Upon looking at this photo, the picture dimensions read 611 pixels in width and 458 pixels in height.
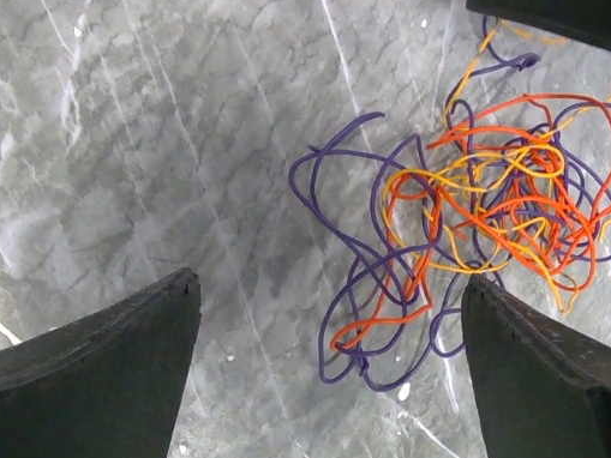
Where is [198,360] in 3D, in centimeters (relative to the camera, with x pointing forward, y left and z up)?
(20.0, 4.0, -4.9)

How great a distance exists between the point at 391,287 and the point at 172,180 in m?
0.104

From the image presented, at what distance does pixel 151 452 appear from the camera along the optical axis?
117 millimetres

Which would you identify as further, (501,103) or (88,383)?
(501,103)

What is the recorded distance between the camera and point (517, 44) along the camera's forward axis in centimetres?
26.2

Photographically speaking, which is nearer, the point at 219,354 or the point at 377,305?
the point at 219,354

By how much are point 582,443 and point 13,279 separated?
0.174 metres

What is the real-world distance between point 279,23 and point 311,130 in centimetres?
4.6

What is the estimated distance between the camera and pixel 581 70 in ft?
0.917

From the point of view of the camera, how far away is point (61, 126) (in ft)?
0.605

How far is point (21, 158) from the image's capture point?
180 millimetres

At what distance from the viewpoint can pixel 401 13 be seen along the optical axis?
0.774 feet

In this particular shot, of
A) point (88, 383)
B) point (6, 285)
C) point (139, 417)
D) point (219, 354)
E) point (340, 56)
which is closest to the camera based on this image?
point (88, 383)

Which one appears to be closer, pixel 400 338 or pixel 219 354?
pixel 219 354

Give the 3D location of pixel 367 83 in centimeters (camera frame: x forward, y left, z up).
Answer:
(22.8, -2.8, 6.5)

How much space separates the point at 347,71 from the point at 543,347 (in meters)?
0.166

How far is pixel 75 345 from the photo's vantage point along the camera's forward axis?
0.306 ft

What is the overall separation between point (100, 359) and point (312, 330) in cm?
13.1

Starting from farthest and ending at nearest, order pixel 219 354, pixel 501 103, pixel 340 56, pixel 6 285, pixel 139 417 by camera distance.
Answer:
pixel 501 103 → pixel 340 56 → pixel 219 354 → pixel 6 285 → pixel 139 417

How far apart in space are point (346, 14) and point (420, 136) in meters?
0.064

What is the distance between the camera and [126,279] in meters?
0.191

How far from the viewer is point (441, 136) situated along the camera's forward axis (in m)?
0.240

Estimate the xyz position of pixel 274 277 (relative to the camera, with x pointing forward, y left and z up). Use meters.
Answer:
(0.211, 0.012, -0.019)
